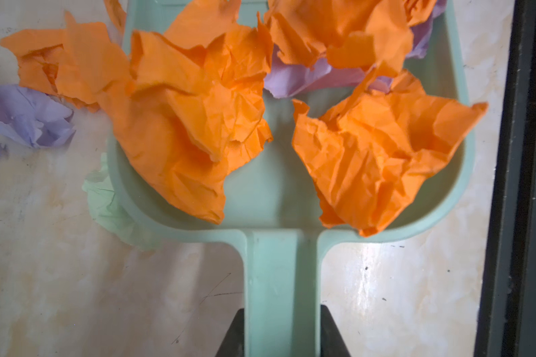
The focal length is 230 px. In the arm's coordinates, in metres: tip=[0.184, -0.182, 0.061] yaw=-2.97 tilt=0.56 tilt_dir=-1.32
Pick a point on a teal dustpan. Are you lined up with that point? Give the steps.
Teal dustpan: pixel (260, 204)
Where the gripper would land: (275, 325)
Offset right in the picture ≈ -0.008 m
Offset up in the picture ≈ 0.047 m
Picture right, in the arm's axes = (cos(yaw), sin(yaw)) = (cos(-2.97), sin(-2.97)) = (-0.985, -0.171)
Picture up, in the arm's axes = (-sin(yaw), cos(yaw)) = (0.171, -0.985)
Move = offset right × picture right + offset up × picture up = -0.008 × (-0.985, -0.171) + 0.047 × (0.171, -0.985) = (0.016, -0.045) m
Target = tip + move = (0.184, -0.182) + (0.016, -0.045) = (0.200, -0.227) m
Distance to move = √(0.016² + (-0.045)²) = 0.048 m
Lined up (within 0.02 m)? 0.048 ≥ 0.02, so no
